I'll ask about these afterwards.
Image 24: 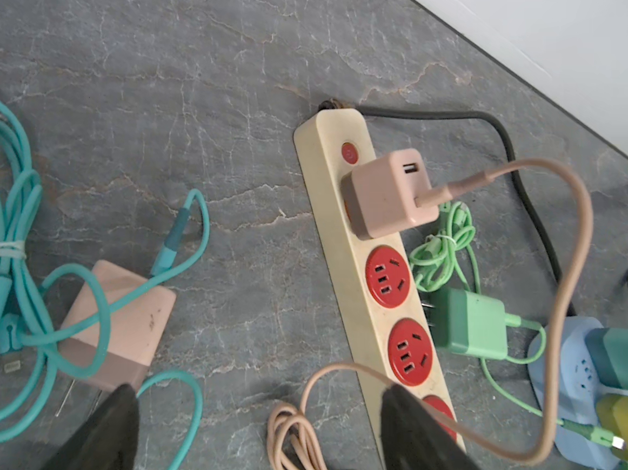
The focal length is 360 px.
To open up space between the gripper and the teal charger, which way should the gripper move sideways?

left

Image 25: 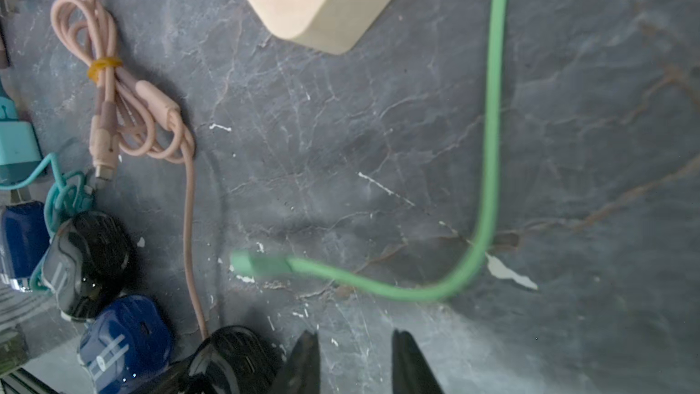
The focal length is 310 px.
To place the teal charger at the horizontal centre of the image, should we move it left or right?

right

